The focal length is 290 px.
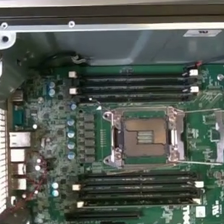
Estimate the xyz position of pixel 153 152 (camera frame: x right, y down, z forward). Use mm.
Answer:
(51, 51, 356)

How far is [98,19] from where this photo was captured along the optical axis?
214 millimetres

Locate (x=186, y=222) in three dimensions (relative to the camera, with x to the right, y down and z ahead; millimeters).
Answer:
(92, 138, 355)

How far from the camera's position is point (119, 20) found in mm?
214

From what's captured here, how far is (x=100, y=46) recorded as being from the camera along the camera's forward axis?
0.280 m

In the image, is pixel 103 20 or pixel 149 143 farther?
pixel 149 143

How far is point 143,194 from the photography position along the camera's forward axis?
0.352m

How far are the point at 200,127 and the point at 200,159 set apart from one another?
4.0 cm

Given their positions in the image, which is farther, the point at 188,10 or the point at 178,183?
the point at 178,183

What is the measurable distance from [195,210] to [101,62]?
218 mm

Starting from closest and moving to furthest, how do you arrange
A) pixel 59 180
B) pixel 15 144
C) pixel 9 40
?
pixel 9 40 < pixel 15 144 < pixel 59 180

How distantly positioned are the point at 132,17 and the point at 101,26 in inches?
0.95

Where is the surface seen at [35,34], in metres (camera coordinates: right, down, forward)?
(-0.060, -0.060, 0.219)

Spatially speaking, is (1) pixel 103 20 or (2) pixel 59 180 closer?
(1) pixel 103 20

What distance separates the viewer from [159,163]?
35.7cm

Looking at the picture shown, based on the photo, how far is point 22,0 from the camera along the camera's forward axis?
1.256 ft

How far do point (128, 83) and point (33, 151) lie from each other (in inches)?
5.76

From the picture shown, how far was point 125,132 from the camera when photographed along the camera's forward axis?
357mm

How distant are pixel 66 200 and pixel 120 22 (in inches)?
9.03

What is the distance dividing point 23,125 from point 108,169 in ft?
0.395

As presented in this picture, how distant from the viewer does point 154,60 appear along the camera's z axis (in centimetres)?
35.0

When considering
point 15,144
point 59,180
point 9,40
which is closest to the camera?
point 9,40

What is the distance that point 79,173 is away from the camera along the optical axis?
0.351m
